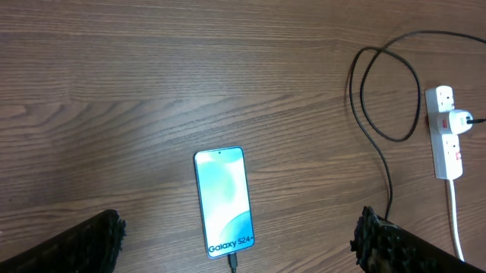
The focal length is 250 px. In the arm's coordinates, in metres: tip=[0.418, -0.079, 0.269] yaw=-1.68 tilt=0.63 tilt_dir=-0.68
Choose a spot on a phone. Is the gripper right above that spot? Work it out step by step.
Phone: at (220, 162)
Going straight down, the gripper lands at: (171, 171)
Gap right in the picture ~ 0.069 m
Gap up in the picture ~ 0.013 m
Picture right, in the arm's axes = (cos(yaw), sin(yaw)) = (cos(-1.68), sin(-1.68)) = (-0.109, -0.994)
Picture up, in the arm's axes = (-sin(yaw), cos(yaw)) = (0.994, -0.109)
Move = gap right * picture right + gap up * picture up = 0.069 * (-0.109, -0.994) + 0.013 * (0.994, -0.109) = (0.005, -0.070) m
New position = tip + move = (0.418, -0.079) + (0.005, -0.070) = (0.423, -0.149) m
Distance to move = sqrt(0.005**2 + (-0.070)**2) = 0.070 m
Lined up (within 0.02 m)? 0.070 >= 0.02, so no
